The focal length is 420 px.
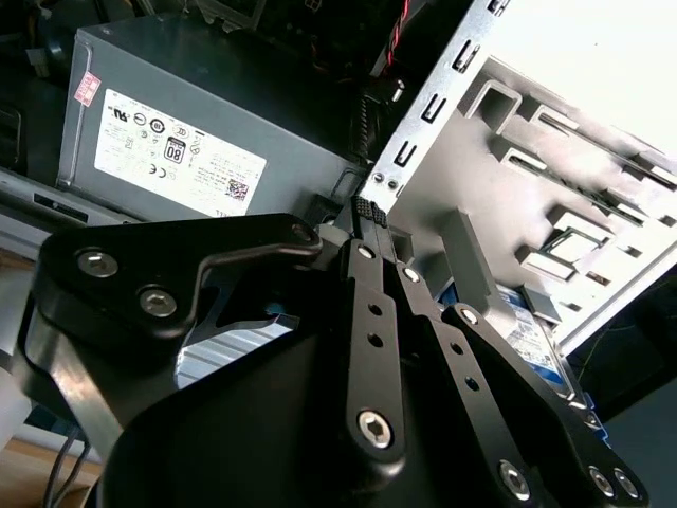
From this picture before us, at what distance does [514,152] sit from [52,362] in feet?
1.086

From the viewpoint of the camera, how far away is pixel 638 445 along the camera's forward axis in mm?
1637

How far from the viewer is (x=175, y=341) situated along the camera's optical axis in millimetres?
70

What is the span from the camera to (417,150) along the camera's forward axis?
0.593 ft

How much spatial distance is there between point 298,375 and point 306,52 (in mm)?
278

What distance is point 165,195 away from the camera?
0.705 ft

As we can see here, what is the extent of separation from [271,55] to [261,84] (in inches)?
2.67

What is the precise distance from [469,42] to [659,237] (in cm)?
35.9

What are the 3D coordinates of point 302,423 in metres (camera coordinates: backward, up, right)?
(-0.069, -0.028, -0.006)

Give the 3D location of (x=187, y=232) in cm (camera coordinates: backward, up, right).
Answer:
(-9.3, 0.4, -3.3)

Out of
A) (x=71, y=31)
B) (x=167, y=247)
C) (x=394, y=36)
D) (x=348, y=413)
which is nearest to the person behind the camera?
(x=348, y=413)

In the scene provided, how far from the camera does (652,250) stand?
1.324ft

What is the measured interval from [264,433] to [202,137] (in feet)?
0.541

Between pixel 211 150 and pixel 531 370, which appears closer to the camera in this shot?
pixel 531 370

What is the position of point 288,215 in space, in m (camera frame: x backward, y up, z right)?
(-0.120, 0.010, -0.014)

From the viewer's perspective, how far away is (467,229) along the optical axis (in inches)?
13.90

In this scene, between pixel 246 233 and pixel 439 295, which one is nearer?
pixel 246 233

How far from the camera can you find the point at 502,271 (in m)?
0.416

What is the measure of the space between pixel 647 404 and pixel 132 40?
2.103m

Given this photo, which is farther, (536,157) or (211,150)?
(536,157)

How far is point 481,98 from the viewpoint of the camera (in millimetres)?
293

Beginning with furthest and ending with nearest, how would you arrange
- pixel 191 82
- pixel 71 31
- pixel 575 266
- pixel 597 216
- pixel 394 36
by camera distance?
pixel 575 266
pixel 597 216
pixel 71 31
pixel 191 82
pixel 394 36

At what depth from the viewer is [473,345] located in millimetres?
111
